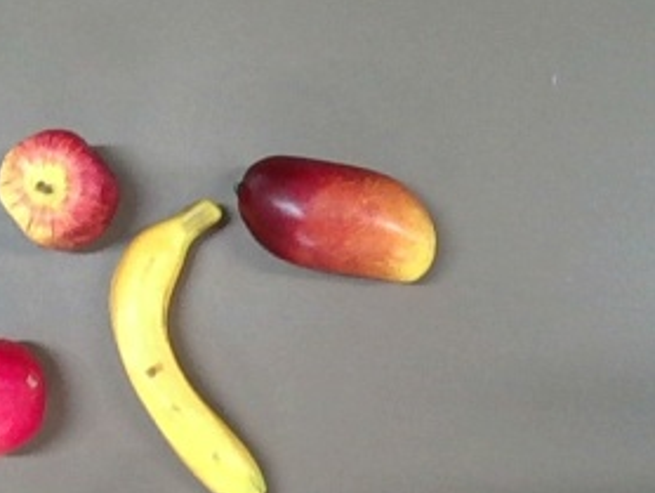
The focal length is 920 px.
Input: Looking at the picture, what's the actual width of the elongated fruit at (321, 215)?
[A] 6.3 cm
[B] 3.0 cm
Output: A
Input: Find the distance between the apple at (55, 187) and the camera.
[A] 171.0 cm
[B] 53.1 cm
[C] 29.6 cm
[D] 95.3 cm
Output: B
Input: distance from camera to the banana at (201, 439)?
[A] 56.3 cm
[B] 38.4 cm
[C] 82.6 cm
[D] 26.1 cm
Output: A
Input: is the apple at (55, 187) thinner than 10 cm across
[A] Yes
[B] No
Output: A
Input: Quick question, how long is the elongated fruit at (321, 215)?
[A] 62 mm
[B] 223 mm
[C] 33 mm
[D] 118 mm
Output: D
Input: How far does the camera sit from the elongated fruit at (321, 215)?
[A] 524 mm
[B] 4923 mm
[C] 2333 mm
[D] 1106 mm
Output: A
